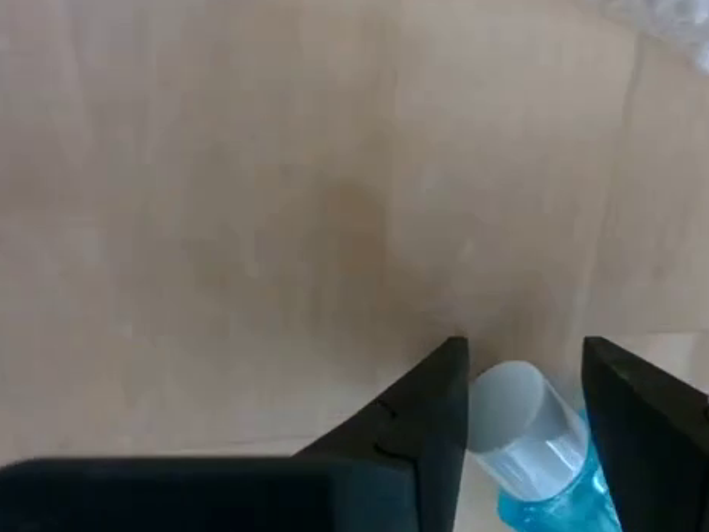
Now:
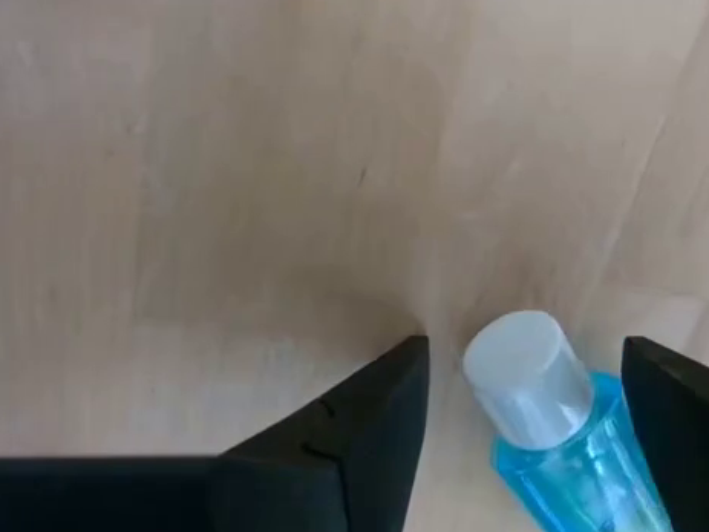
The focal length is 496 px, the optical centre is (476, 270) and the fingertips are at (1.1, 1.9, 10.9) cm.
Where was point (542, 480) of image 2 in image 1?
[547, 528]
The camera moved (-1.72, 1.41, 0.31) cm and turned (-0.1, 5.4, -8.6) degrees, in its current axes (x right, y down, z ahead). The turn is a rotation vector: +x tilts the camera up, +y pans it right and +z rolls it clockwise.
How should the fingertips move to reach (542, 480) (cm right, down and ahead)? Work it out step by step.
Match in image 1: (547, 528)
Lens distortion: small
Without the rotation = (547, 528) rotated by (0.1, -5.4, 8.6) degrees = (461, 530)
Disparity in x = 461 - 542 = -81 px
Pixels from centre = 461 - 476 = -15 px
Depth = (focal length * move right - pixels from centre * move ahead) / disparity = (496 * (-1.72) - (-15) * 0.31) / (-81) = (-853.12 - (-4.65)) / (-81) = -848.47 / (-81) = 10.5 cm
Right of the camera = (x - centre x) * depth / focal length = (542 - 476) * 10.5 / 496 = 1.4 cm
Down from the camera = (y - centre y) * depth / focal length = (480 - 270) * 10.5 / 496 = 4.4 cm
Offset = (right, down, depth) - fingertips = (1.4, 4.4, 10.5) - (1.1, 1.9, 10.9) = (0.3, 2.5, -0.4) cm
Between the fingers? no
